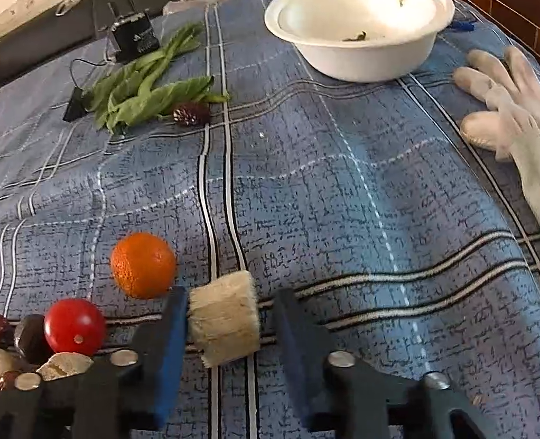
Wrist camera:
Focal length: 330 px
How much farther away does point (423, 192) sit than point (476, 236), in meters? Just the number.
0.026
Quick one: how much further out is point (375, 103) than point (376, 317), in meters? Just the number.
0.085
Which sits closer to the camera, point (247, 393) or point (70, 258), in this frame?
point (247, 393)
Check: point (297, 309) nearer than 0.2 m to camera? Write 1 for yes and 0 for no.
1
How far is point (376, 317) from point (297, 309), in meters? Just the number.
0.035
